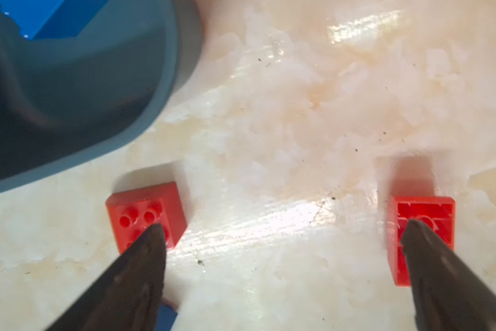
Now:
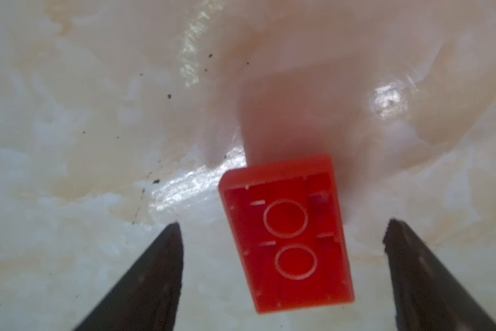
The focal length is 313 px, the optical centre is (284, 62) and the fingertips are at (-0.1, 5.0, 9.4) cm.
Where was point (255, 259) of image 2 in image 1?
[398, 250]
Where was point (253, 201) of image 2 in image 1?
[406, 214]
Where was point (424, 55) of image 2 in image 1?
out of view
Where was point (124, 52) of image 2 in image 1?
[340, 123]
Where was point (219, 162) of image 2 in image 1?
[373, 193]
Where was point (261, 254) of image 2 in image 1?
[403, 247]
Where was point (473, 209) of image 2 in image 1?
out of view
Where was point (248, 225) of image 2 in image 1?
[401, 227]
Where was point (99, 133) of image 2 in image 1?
[311, 163]
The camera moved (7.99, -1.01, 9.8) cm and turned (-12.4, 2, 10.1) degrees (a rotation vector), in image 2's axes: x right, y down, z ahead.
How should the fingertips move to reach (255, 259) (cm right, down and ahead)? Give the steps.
In image 1: (398, 250)
Lens distortion: small
Corrected for the turn = (398, 250) rotated by (12.4, -2, -10.1) degrees = (399, 147)
Disparity in x = 399 - 255 = 144 px
Pixels from centre = 399 - 284 = 115 px
Depth = (focal length · move right - pixels from centre · move ahead) / disparity = (313 · 7.99 - 115 · 9.8) / 144 = (2500.87 - 1127) / 144 = 1373.87 / 144 = 9.5 cm
Right of the camera ≈ -0.9 cm
Down from the camera ≈ 5.6 cm
Offset = (right, down, depth) - fingertips = (-0.9, 5.6, 9.5) - (-0.1, 5.0, 9.4) = (-0.8, 0.6, 0.1) cm
Between the fingers? yes
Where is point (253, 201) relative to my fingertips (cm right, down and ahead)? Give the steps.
In image 1: (406, 214)
Lens distortion: small
Corrected for the turn = (406, 214) rotated by (12.4, -2, -10.1) degrees = (403, 116)
Disparity in x = 403 - 253 = 150 px
Pixels from centre = 403 - 284 = 119 px
Depth = (focal length · move right - pixels from centre · move ahead) / disparity = (313 · 7.99 - 119 · 9.8) / 150 = (2500.87 - 1166.2) / 150 = 1334.67 / 150 = 8.9 cm
Right of the camera ≈ -0.9 cm
Down from the camera ≈ 3.7 cm
Offset = (right, down, depth) - fingertips = (-0.9, 3.7, 8.9) - (-0.1, 5.0, 9.4) = (-0.8, -1.3, -0.5) cm
Between the fingers? maybe
